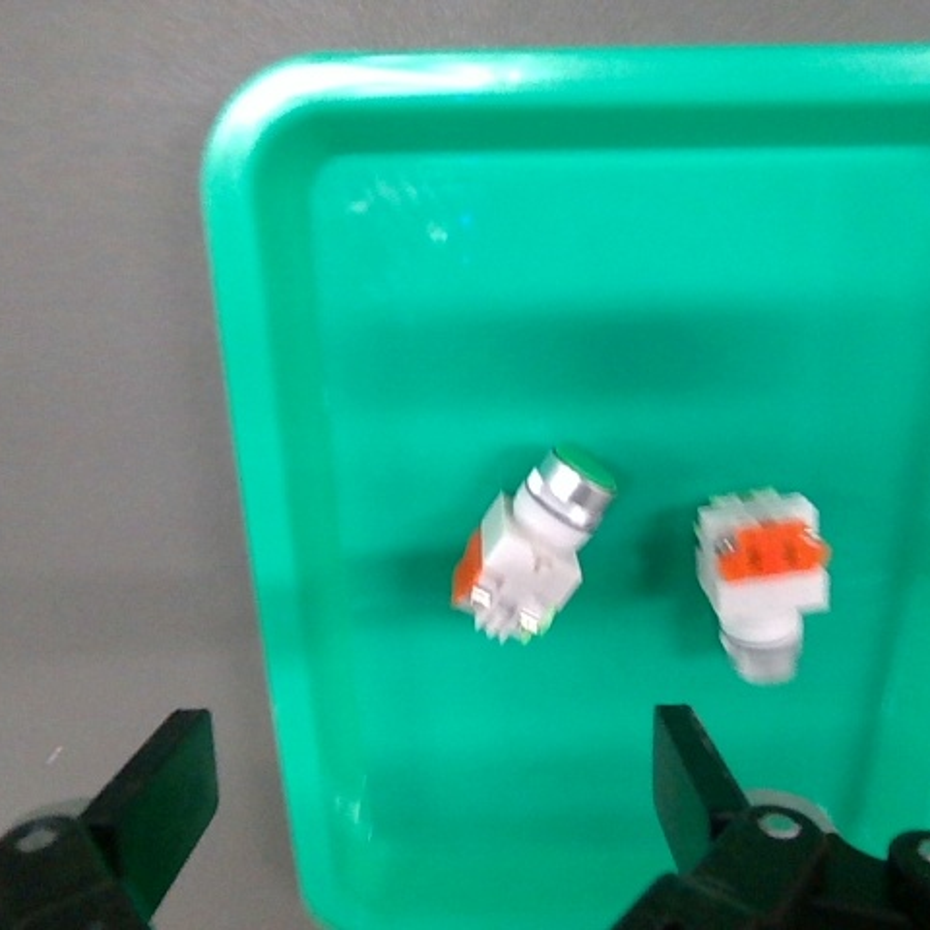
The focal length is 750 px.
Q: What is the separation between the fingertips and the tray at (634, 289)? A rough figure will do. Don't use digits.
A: one hundred fifty-nine millimetres
